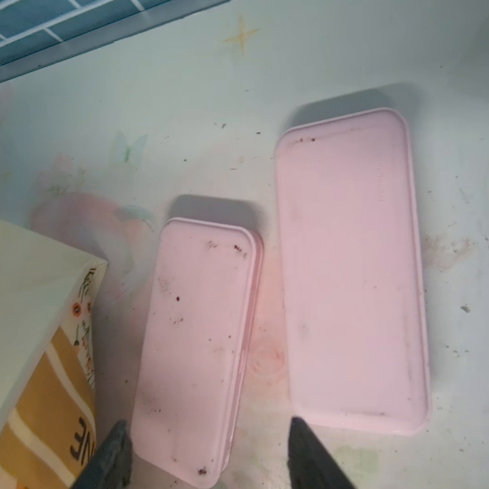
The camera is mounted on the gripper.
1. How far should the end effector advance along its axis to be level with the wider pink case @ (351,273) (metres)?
0.125 metres more.
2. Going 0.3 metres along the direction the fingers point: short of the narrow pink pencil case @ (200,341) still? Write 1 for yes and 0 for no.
0
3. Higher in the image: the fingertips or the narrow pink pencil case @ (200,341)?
In the image, the narrow pink pencil case @ (200,341) appears higher than the fingertips.
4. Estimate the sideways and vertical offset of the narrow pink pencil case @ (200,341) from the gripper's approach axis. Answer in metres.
It's 0.002 metres to the left and 0.090 metres down.
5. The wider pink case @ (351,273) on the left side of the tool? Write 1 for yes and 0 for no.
0
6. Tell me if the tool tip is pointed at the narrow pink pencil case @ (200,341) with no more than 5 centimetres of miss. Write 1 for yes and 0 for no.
0
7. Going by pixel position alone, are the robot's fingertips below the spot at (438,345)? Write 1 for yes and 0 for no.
1.
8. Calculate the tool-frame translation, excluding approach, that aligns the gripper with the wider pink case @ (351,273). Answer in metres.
The in-plane displacement from the gripper axis to the wider pink case @ (351,273) amounts to 0.102 metres to the right and 0.022 metres down.
